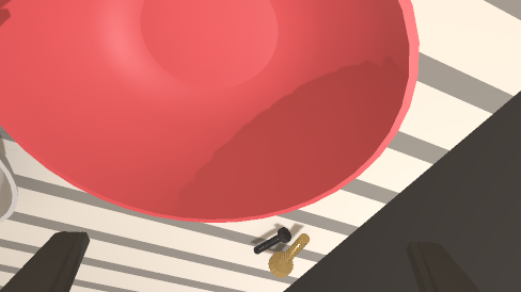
The side offset from the fingertips to the bolt at (279, 237) works out to 1.8 cm to the right.
Compared with the jaws, the bolt at (283, 261) is off to the right.
The distance from the fingertips to the bowl at (188, 35) is 10.2 cm.
The off-center distance of pixel (291, 50) from the gripper centerline is 1.8 cm to the right.
The bolt at (279, 237) lies at roughly 27.6 cm from the camera.
